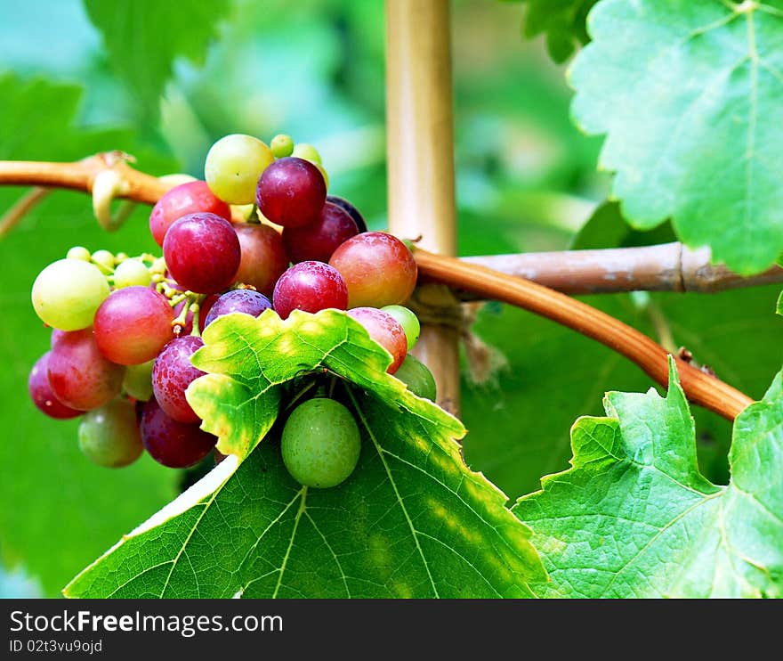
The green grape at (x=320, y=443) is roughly 17 mm across.
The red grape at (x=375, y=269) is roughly 18 mm across.
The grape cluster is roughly 92 mm across.
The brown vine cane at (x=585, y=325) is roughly 7 mm across.
